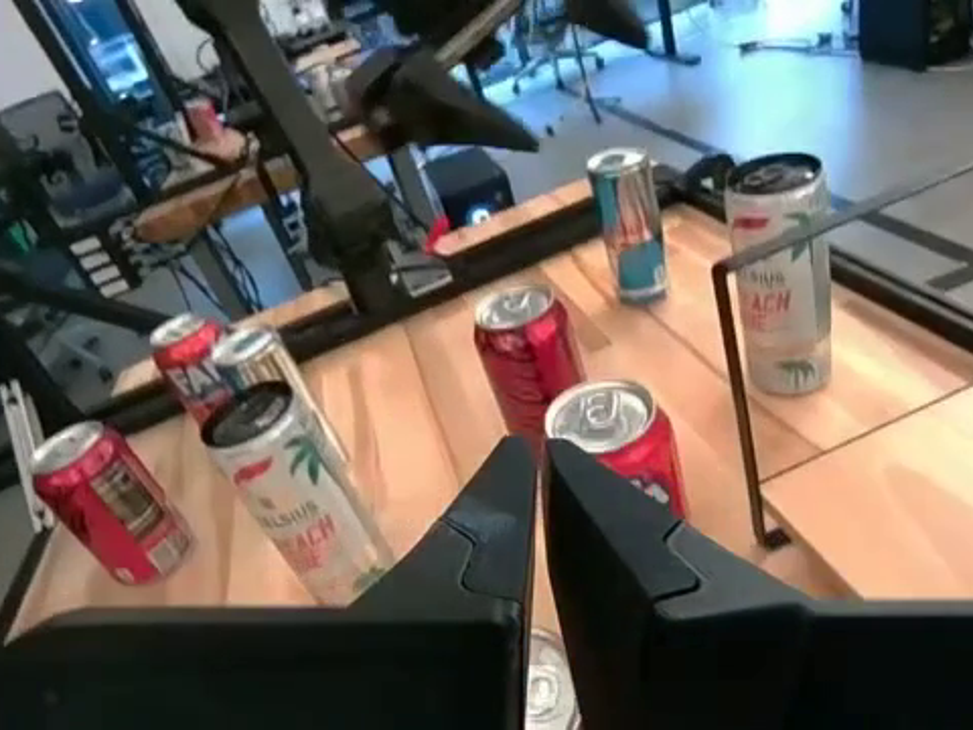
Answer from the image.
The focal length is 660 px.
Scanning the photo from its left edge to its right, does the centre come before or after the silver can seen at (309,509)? After
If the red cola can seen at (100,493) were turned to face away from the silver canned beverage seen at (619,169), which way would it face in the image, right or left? Left
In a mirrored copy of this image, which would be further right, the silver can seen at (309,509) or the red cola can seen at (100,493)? The red cola can
